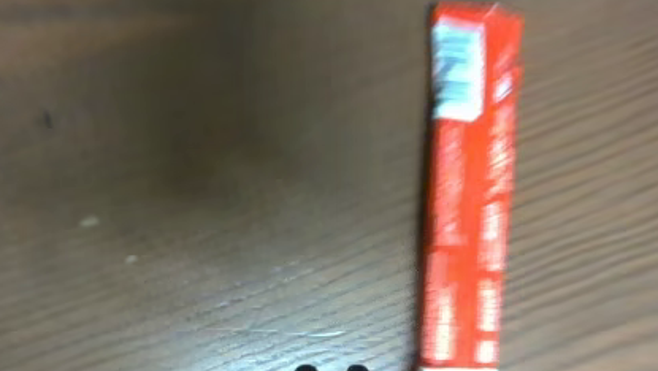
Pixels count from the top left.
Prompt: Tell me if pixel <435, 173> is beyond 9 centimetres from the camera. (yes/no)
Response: Yes.

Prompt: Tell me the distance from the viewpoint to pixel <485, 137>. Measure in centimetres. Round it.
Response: 18 centimetres.

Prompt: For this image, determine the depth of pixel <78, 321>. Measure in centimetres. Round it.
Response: 16 centimetres.

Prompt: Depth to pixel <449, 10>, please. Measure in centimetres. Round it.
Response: 18 centimetres.

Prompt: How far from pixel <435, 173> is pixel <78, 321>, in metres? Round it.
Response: 0.13 metres.

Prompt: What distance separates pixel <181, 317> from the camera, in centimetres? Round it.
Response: 17 centimetres.

